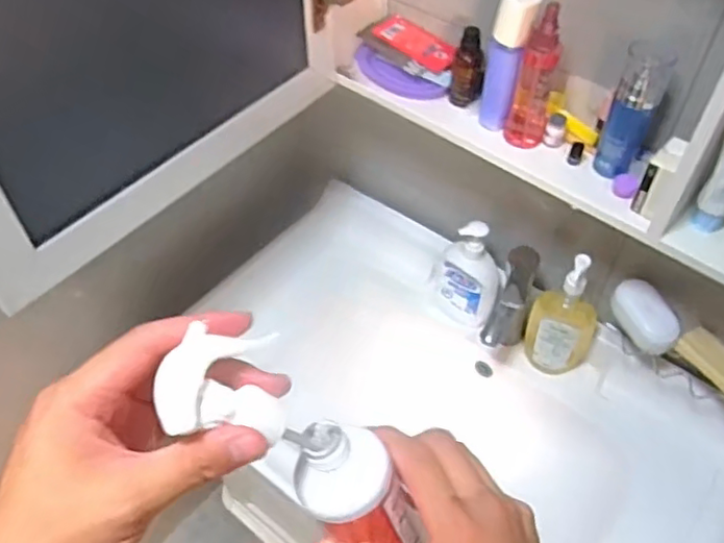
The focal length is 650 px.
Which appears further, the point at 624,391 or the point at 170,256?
the point at 170,256

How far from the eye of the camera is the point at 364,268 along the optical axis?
116.5cm

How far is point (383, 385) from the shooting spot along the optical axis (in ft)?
3.687

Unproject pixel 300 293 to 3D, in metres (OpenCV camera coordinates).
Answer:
(-0.108, 0.039, 1.157)

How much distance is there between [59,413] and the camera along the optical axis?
0.288 m

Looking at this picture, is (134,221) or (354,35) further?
(354,35)

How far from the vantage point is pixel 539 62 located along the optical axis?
0.735m

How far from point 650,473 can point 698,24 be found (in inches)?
24.41

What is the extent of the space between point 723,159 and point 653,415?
1.531 ft

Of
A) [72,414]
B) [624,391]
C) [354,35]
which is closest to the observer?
[72,414]

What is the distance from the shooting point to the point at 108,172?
2.537ft

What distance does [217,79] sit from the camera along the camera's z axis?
0.806 m

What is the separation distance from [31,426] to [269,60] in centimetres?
62.5

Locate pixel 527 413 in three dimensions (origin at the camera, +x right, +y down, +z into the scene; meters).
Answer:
(0.269, 0.230, 1.049)

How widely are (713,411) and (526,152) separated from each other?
0.491 m

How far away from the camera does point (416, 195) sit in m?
1.175

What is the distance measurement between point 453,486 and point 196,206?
34.74 inches

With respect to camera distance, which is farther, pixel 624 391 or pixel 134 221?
pixel 624 391

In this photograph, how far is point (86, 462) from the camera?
28.6cm

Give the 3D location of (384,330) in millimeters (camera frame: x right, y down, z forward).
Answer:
(41, 104, 1145)

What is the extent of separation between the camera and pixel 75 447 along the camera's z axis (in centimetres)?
28.6

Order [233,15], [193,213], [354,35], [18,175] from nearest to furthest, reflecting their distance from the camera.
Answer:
[18,175]
[233,15]
[354,35]
[193,213]

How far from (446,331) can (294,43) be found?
538mm
